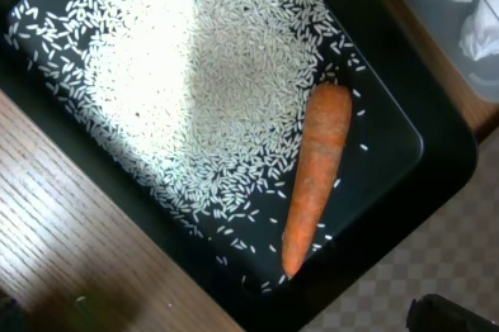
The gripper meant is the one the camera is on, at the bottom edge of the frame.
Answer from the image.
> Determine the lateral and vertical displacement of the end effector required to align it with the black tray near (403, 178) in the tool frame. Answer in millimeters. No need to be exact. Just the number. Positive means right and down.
134, 59
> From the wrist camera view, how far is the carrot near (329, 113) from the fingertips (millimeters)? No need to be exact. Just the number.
183
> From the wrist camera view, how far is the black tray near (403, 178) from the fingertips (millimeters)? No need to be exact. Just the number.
240
